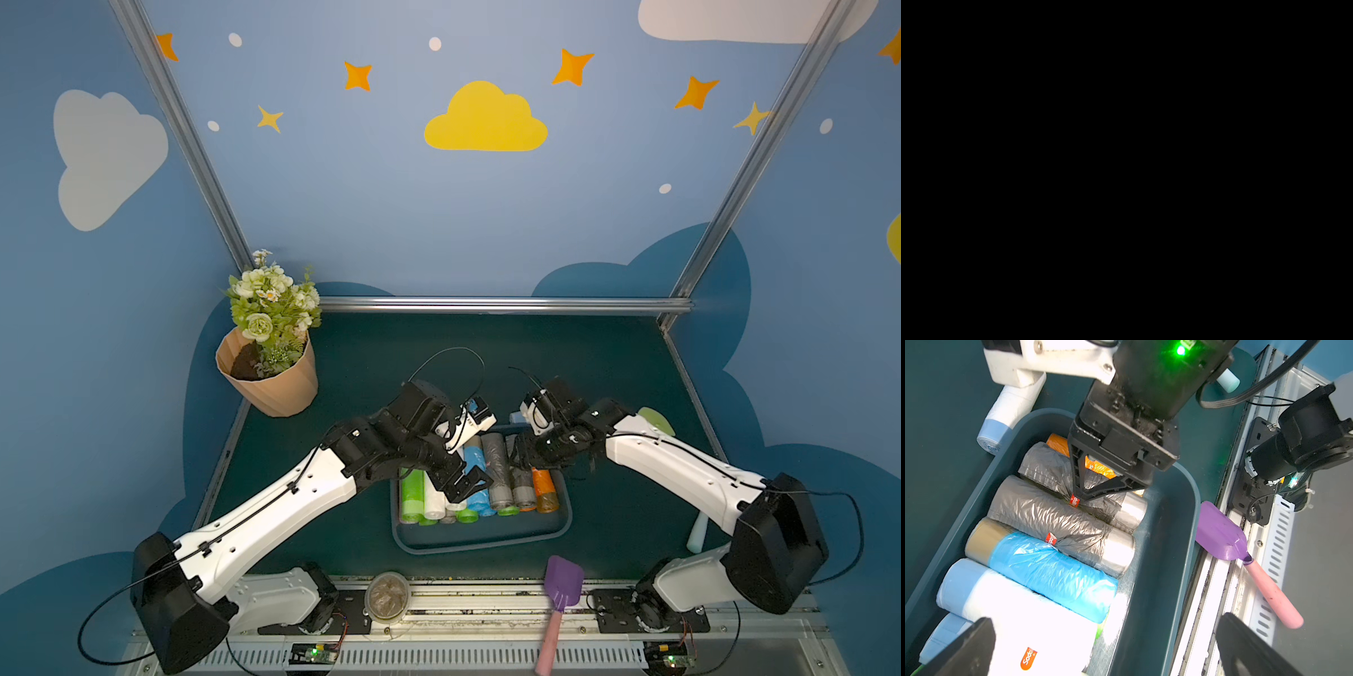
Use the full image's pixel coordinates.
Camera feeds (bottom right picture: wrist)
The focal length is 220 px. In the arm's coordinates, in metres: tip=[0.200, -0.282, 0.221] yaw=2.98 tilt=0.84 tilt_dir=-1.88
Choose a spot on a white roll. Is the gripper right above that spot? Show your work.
White roll: at (1031, 619)
Spot straight below the gripper: (1081, 599)
Offset right in the picture ≈ -0.046 m
Offset up in the picture ≈ -0.016 m
Picture right, in the arm's axes = (cos(yaw), sin(yaw)) = (cos(2.98), sin(2.98)) = (-0.987, 0.161)
Picture up, in the arm's axes = (-sin(yaw), cos(yaw)) = (-0.161, -0.987)
Move = offset right × picture right + offset up × picture up = -0.046 × (-0.987, 0.161) + (-0.016) × (-0.161, -0.987) = (0.048, 0.008) m
New position = tip + move = (0.200, -0.282) + (0.048, 0.008) = (0.248, -0.274) m
Length of the move = √(0.048² + 0.008²) = 0.049 m
Lined up (within 0.02 m)? 0.049 ≥ 0.02, so no
